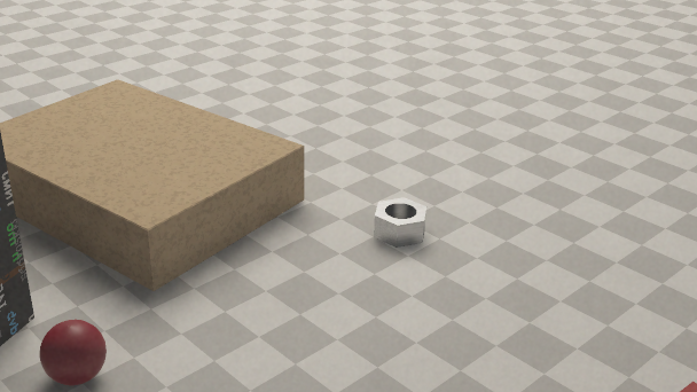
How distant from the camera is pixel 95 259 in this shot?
0.64 meters

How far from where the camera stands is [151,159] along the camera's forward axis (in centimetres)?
67.8

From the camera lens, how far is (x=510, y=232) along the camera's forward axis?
2.293 feet

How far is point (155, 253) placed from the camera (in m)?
0.60

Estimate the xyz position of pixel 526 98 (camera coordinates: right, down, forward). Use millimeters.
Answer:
(192, -106, 942)

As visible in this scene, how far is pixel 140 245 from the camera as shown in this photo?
599 millimetres

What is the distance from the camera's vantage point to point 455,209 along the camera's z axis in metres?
0.73

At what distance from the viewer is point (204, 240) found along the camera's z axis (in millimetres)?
640

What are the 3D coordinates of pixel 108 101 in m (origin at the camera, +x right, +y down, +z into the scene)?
(-0.220, -0.087, 0.778)

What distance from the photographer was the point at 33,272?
629 millimetres

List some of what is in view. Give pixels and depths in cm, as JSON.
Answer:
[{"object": "ball", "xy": [72, 352], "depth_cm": 50.2}, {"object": "box", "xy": [147, 179], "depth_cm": 65.0}, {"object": "nut", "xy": [400, 222], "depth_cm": 66.6}]
